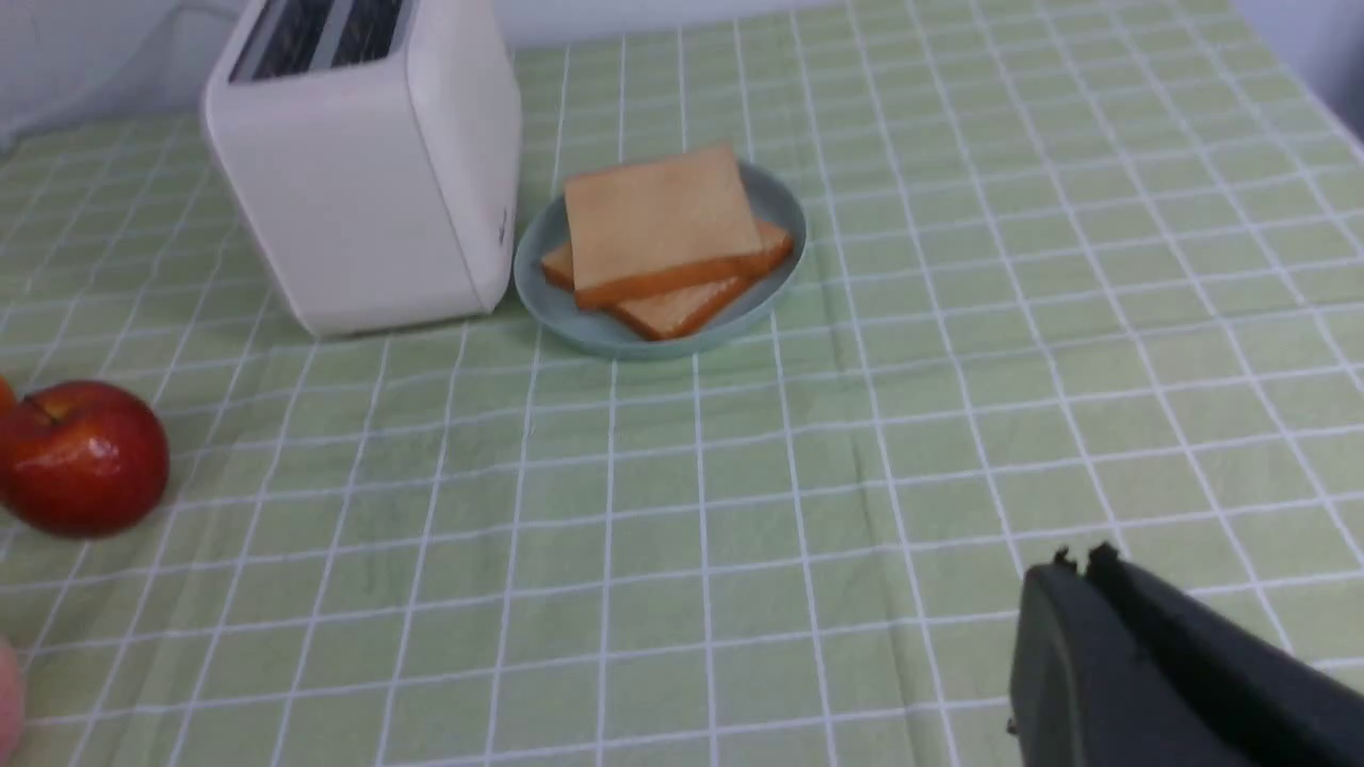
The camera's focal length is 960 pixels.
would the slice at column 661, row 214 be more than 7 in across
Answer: no
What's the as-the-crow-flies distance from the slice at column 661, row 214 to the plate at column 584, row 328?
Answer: 3.5 in
